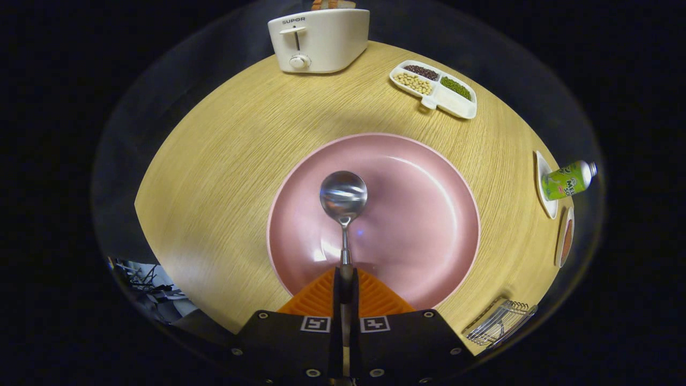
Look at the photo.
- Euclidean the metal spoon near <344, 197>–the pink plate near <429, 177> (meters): 0.097
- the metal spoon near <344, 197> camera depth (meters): 0.149
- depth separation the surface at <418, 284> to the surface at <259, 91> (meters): 0.062
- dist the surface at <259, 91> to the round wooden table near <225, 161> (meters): 0.158
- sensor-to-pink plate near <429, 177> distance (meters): 0.174
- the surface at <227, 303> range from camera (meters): 0.153
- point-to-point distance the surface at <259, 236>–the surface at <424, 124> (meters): 0.263
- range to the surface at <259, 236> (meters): 0.172
